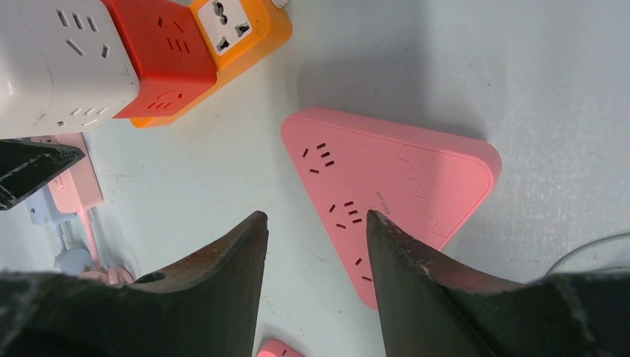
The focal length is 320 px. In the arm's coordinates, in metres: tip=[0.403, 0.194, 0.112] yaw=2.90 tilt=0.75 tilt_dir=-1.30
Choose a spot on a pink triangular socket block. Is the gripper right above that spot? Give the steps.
Pink triangular socket block: pixel (401, 186)
Spot straight below the gripper: (356, 185)
Gap right in the image ≈ 0.029 m
Gap up in the image ≈ 0.004 m
Image right, in the arm's axes = (cos(yaw), sin(yaw)) = (cos(2.90), sin(2.90)) = (-0.971, 0.239)
Image up, in the arm's axes = (-sin(yaw), cos(yaw)) = (-0.239, -0.971)
Move = gap right * image right + gap up * image up = 0.029 * (-0.971, 0.239) + 0.004 * (-0.239, -0.971) = (-0.029, 0.003) m
New position = tip + move = (0.403, 0.194) + (-0.029, 0.003) = (0.374, 0.197) m
Distance to move = sqrt((-0.029)^2 + 0.003^2) = 0.029 m
Lined up (within 0.02 m)? 0.029 >= 0.02, so no
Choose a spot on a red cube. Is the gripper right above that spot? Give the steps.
Red cube: pixel (160, 52)
Spot straight below the gripper: (356, 185)
Gap right in the image ≈ -0.106 m
Gap up in the image ≈ 0.080 m
Image right, in the arm's axes = (cos(yaw), sin(yaw)) = (cos(2.90), sin(2.90)) = (-0.971, 0.239)
Image up, in the arm's axes = (-sin(yaw), cos(yaw)) = (-0.239, -0.971)
Move = gap right * image right + gap up * image up = -0.106 * (-0.971, 0.239) + 0.080 * (-0.239, -0.971) = (0.084, -0.103) m
New position = tip + move = (0.403, 0.194) + (0.084, -0.103) = (0.487, 0.091) m
Distance to move = sqrt(0.084^2 + (-0.103)^2) = 0.133 m
Lined up (within 0.02 m)? 0.133 >= 0.02, so no
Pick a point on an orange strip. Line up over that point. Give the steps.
Orange strip: pixel (238, 30)
Spot straight below the gripper: (356, 185)
Gap right in the image ≈ -0.086 m
Gap up in the image ≈ 0.098 m
Image right, in the arm's axes = (cos(yaw), sin(yaw)) = (cos(2.90), sin(2.90)) = (-0.971, 0.239)
Image up, in the arm's axes = (-sin(yaw), cos(yaw)) = (-0.239, -0.971)
Move = gap right * image right + gap up * image up = -0.086 * (-0.971, 0.239) + 0.098 * (-0.239, -0.971) = (0.060, -0.116) m
New position = tip + move = (0.403, 0.194) + (0.060, -0.116) = (0.463, 0.078) m
Distance to move = sqrt(0.060^2 + (-0.116)^2) = 0.131 m
Lined up to begin with (within 0.02 m)? 0.131 >= 0.02, so no
